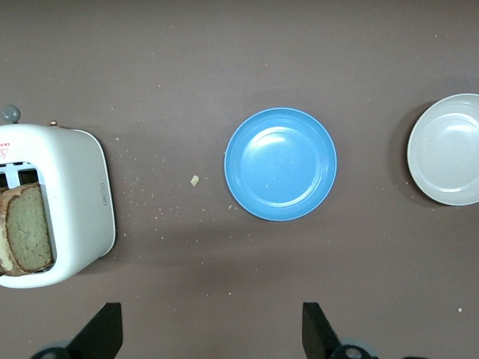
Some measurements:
The remaining forward travel before the fingers are even with the toaster at pixel (x=62, y=158) is 25.6 cm.
Relative to my fingers, the slice at pixel (x=18, y=224) is on my left.
Moving straight along its axis, the tool tip reaches the level of the slice at pixel (x=18, y=224) after 19.5 cm.
The lateral and vertical move bringing the gripper in line with the toaster at pixel (x=62, y=158) is 22.1 cm to the left and 8.7 cm up.
On the wrist cam picture, the slice at pixel (x=18, y=224) is away from where the fingers aim, vertically, by 0.8 cm up.
